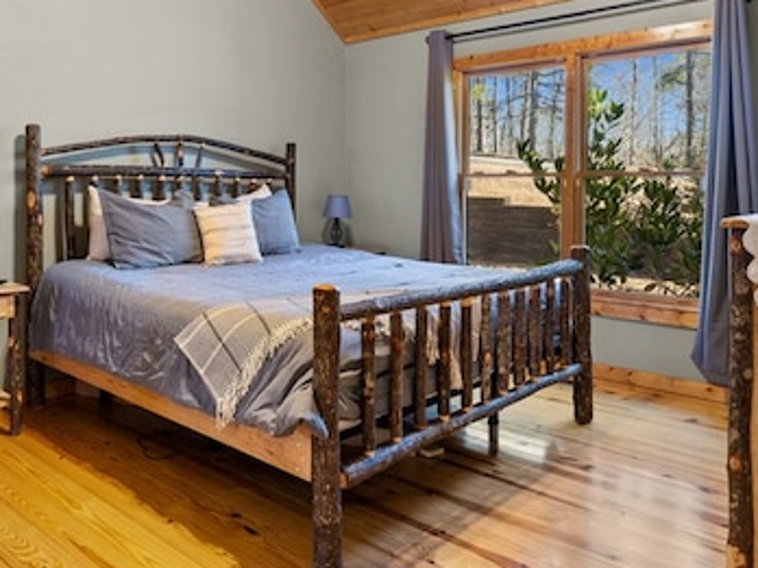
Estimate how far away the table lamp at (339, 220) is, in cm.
503.1
